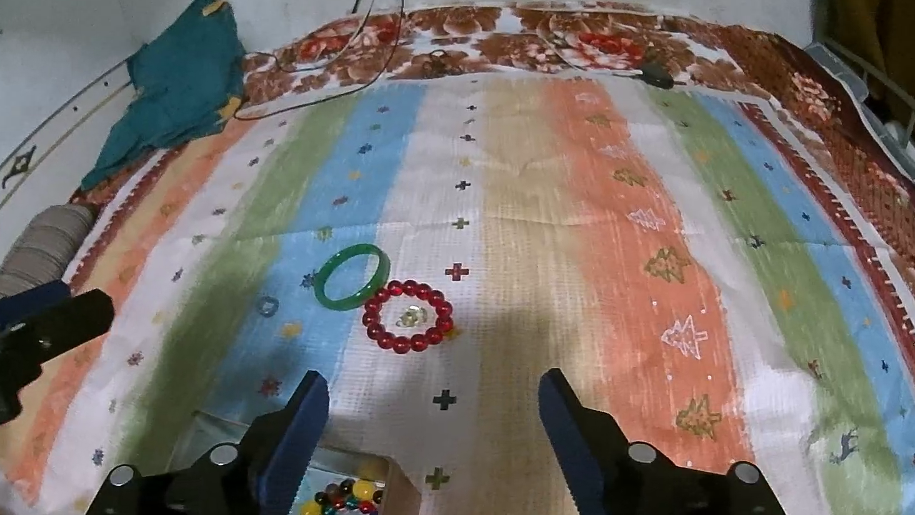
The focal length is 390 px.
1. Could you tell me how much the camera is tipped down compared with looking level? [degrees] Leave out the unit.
46
